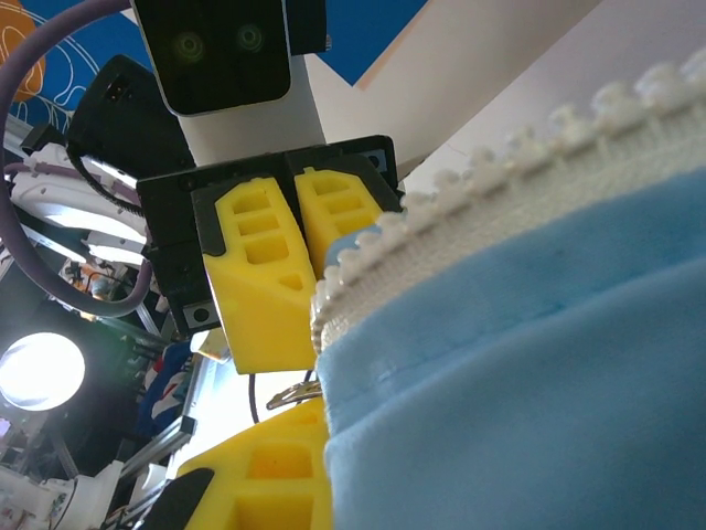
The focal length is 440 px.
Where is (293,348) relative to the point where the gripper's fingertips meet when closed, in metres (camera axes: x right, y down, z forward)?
(-0.015, -0.014, 0.008)

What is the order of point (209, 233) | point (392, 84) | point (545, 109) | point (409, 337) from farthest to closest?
point (392, 84) → point (545, 109) → point (209, 233) → point (409, 337)

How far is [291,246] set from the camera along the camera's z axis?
110 mm

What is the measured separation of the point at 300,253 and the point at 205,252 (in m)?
0.024

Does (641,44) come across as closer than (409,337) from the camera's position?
No

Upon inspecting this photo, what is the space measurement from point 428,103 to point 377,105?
0.074m

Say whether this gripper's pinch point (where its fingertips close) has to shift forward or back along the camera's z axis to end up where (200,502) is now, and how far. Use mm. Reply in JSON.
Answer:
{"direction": "back", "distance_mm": 38}

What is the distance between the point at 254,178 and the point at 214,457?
0.301ft

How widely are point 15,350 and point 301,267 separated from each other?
811mm

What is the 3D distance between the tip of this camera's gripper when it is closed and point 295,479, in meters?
0.033

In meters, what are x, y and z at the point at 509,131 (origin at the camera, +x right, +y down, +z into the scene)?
(0.182, -0.153, 0.497)

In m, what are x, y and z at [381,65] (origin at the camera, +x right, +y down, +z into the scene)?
(0.042, -0.275, 0.595)

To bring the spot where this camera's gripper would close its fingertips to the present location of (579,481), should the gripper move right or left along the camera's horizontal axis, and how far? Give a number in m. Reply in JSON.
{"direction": "right", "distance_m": 0.021}

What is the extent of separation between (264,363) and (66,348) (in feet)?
2.656

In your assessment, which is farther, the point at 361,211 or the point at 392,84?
the point at 392,84

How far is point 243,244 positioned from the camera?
0.363 feet

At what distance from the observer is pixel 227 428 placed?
2.165ft

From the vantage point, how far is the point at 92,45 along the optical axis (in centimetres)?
55.0

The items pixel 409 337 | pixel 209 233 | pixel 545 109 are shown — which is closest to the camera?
pixel 409 337

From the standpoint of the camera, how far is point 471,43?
58.0 centimetres

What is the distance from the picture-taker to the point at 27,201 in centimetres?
35.7

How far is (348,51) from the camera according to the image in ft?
1.907

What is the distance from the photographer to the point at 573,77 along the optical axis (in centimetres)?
45.7

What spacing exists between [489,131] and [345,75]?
0.710 feet

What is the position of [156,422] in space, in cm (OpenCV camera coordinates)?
(-60.4, 48.7, 133.4)

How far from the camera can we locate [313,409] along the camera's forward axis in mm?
83

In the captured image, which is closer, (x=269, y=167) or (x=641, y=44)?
(x=269, y=167)
